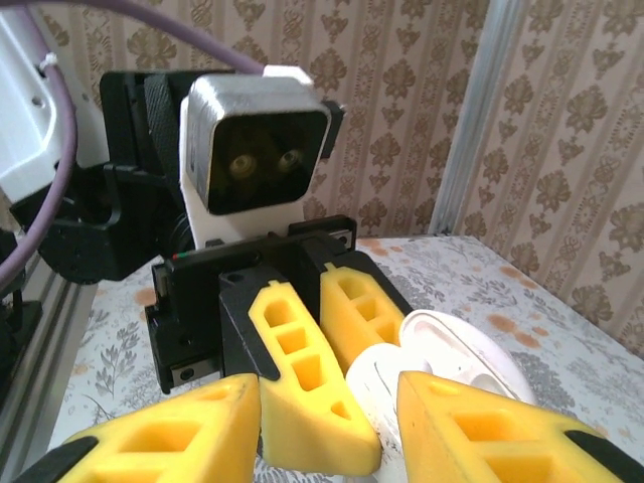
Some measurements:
proximity winner point x=63, y=275 vs point x=328, y=115:
point x=328, y=115
point x=427, y=136 behind point x=333, y=91 (depth) (mm):
108
true distance point x=427, y=136 to point x=561, y=163 (mm):
259
point x=288, y=398 distance to camera (mm):
110
point x=63, y=275 to point x=170, y=434 straight line (mm):
225
estimated 3D distance, point x=328, y=115 to point x=288, y=398 (mm):
90
depth at point x=170, y=434 (mm):
71
viewer distance to point x=561, y=163 (mm):
650
